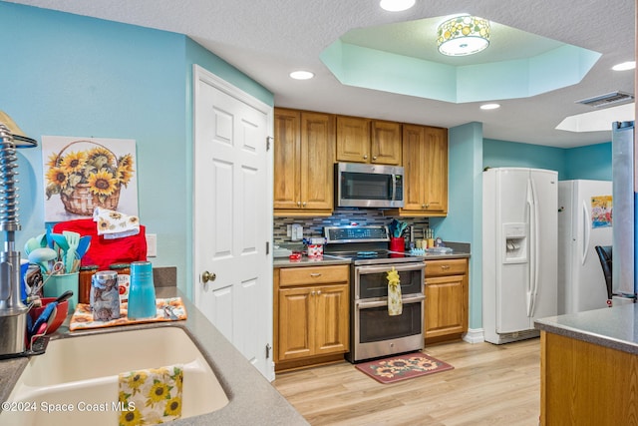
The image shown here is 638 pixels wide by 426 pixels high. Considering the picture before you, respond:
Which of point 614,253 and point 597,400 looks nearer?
point 597,400

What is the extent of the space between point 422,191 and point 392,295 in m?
1.28

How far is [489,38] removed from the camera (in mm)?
2564

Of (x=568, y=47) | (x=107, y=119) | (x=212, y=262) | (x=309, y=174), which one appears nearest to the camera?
(x=107, y=119)

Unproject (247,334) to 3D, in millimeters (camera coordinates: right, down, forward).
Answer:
(-490, 837, 2613)

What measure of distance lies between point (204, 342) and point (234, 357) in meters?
0.19

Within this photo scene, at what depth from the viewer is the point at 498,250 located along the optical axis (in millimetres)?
3721

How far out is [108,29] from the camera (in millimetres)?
1872

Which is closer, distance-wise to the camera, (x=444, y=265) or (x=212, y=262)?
(x=212, y=262)

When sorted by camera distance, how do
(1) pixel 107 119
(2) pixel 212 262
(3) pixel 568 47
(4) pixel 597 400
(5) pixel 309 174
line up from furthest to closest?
(5) pixel 309 174, (3) pixel 568 47, (2) pixel 212 262, (1) pixel 107 119, (4) pixel 597 400

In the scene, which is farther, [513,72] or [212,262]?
[513,72]

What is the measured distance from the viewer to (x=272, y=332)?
295 cm

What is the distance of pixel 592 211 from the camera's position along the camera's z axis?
406 centimetres

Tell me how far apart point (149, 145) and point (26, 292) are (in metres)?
0.94

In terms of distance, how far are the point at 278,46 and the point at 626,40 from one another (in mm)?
1894

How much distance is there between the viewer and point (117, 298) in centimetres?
138

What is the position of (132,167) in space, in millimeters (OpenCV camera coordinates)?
(-935, -229, 1900)

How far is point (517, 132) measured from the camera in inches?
166

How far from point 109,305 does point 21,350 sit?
38 centimetres

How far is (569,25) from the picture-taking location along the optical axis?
6.24 ft

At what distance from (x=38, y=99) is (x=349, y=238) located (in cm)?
265

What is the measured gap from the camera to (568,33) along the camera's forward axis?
1986 millimetres

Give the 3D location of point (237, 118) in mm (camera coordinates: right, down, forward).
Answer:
(-534, -623, 2498)
